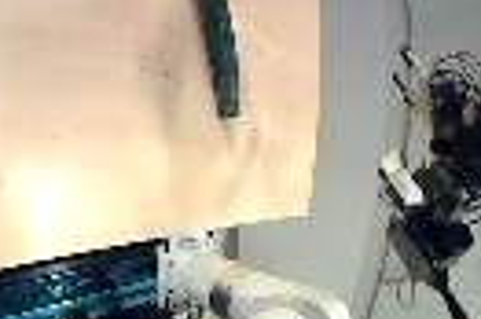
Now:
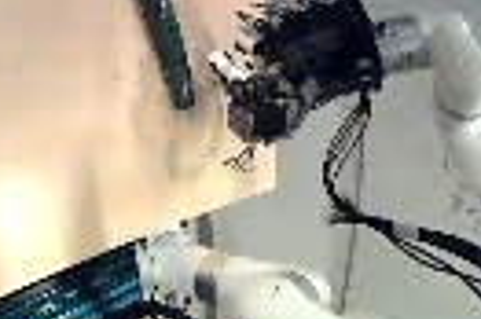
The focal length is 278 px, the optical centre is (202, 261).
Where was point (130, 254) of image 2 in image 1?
[151, 252]
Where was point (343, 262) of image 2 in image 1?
[368, 295]
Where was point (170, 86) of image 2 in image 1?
[218, 94]
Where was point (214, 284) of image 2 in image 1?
[229, 303]
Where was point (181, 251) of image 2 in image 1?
[203, 259]
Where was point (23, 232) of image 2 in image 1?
[48, 208]
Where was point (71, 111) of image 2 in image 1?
[116, 100]
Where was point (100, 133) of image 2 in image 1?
[141, 127]
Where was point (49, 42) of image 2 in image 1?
[105, 30]
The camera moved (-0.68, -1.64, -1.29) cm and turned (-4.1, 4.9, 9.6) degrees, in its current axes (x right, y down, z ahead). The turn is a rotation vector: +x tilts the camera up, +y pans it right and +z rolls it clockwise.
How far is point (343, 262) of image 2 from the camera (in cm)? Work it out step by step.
Match in image 1: (368, 295)
Lens distortion: too large to triangulate
Estimated depth ≈ 113.3 cm
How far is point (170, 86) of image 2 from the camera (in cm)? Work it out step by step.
Match in image 1: (218, 94)
Lens distortion: too large to triangulate
Estimated depth ≈ 40.0 cm
